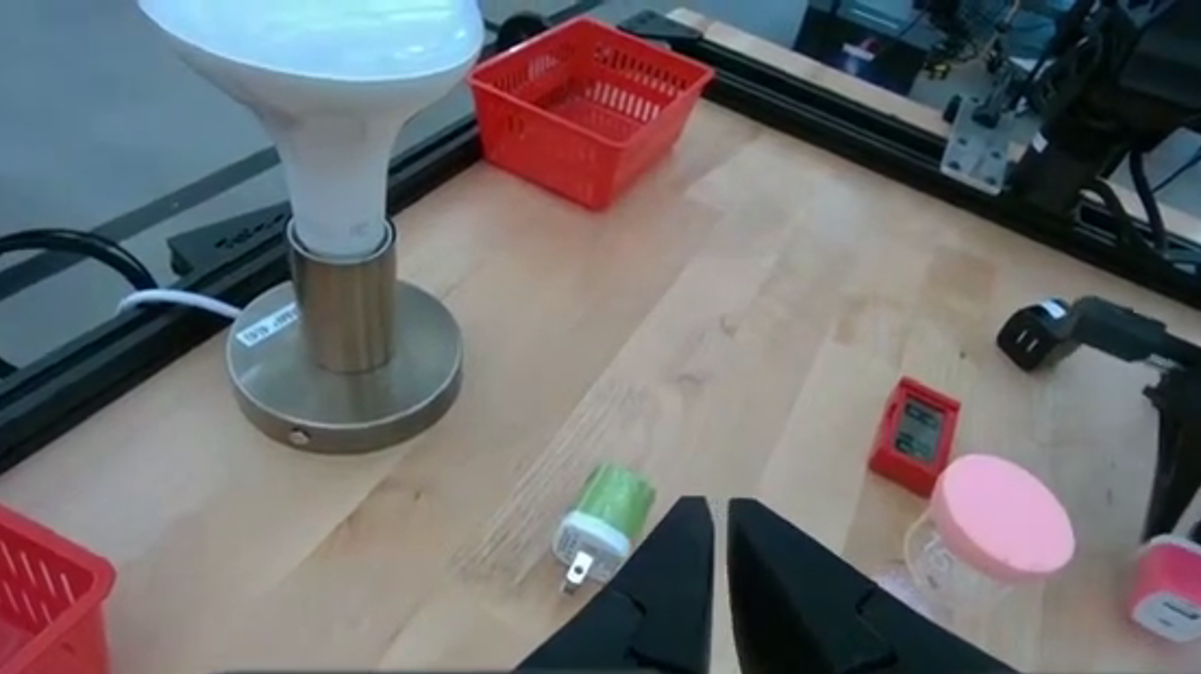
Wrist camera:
### Could you figure out which of the pink-lidded jar and the small red box at pixel (910, 457) is farther away?
Farther: the small red box

### how wide the pink-lidded jar is? Round it.
Somewhere near 2 in.

